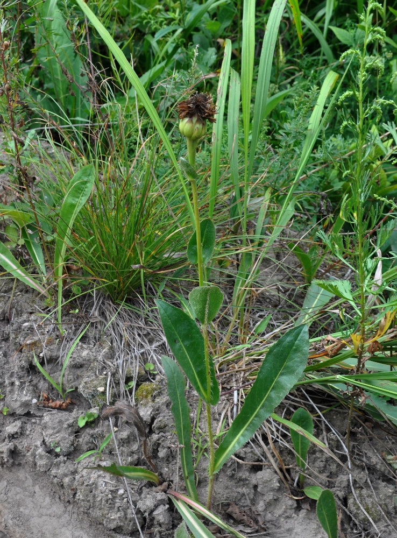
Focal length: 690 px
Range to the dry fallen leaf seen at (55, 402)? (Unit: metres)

About 0.729 m.

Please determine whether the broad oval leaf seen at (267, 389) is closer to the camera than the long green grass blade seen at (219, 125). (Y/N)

Y.

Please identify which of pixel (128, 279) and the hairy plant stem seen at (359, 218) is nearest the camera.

The hairy plant stem seen at (359, 218).

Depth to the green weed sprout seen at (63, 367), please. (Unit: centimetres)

About 71.6 cm.

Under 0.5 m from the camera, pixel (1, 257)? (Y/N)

N.

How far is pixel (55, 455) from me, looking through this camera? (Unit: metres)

About 0.696 m.

